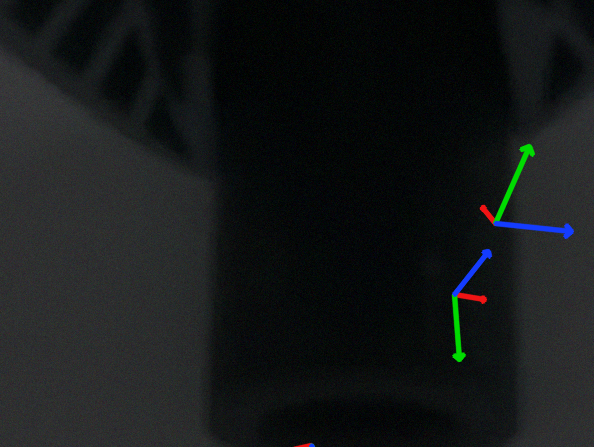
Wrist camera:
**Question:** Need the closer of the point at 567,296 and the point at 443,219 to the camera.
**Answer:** point at 443,219

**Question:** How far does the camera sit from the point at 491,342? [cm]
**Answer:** 8.3

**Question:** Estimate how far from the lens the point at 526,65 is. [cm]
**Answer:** 8.7

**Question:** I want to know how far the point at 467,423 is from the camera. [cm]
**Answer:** 8.8

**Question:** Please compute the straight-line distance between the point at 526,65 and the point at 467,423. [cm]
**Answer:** 3.3

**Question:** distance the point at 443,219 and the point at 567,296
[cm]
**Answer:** 5.9

